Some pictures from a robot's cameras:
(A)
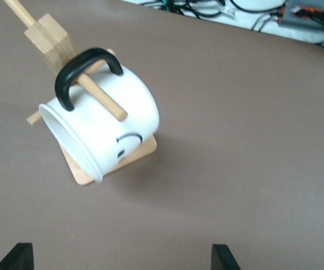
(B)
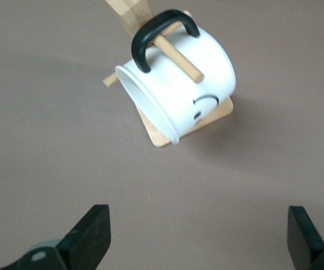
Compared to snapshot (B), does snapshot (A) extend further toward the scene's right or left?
right
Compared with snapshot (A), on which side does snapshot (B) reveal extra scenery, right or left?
left
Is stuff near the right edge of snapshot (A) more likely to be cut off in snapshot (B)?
yes
